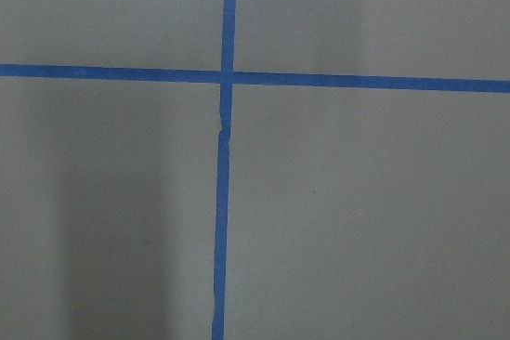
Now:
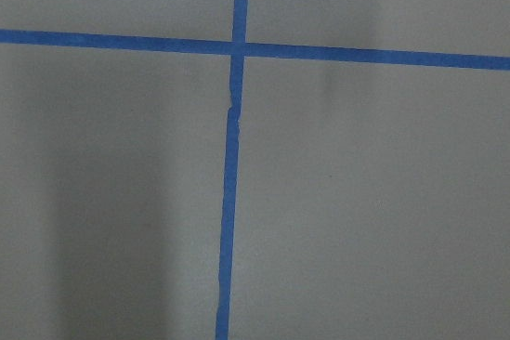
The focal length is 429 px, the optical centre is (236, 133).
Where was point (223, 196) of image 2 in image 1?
[216, 212]
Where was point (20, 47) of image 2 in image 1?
[29, 80]
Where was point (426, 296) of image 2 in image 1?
[407, 302]
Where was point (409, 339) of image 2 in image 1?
out of view
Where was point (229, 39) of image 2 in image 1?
[219, 69]
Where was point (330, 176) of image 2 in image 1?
[314, 192]
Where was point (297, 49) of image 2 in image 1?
[281, 77]
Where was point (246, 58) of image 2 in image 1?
[234, 85]
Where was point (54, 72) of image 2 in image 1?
[60, 102]
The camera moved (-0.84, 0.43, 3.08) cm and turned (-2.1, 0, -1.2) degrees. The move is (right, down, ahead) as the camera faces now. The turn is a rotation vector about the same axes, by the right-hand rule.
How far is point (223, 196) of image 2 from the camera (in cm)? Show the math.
Same point in image 1: (216, 212)
Lens distortion: small
Without the rotation = (216, 212) rotated by (2.1, 0, 1.2) degrees = (215, 195)
Shift in x = 215 − 223 = -8 px, too small to triangulate
Depth by eye ≈ 33.4 cm
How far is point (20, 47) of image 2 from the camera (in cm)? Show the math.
Same point in image 1: (29, 80)
Lens distortion: small
Without the rotation = (29, 80) rotated by (2.1, 0, 1.2) degrees = (29, 60)
Shift in y = 60 − 47 = 13 px
Pixels from centre = 60 − 133 = -73 px
Depth = (focal length × move down − pixels from centre × move ahead) / shift = (429 × 0.43 − (-73) × 3.08) / 13 = (184.47 − (-224.84)) / 13 = 409.31 / 13 = 31.5 cm
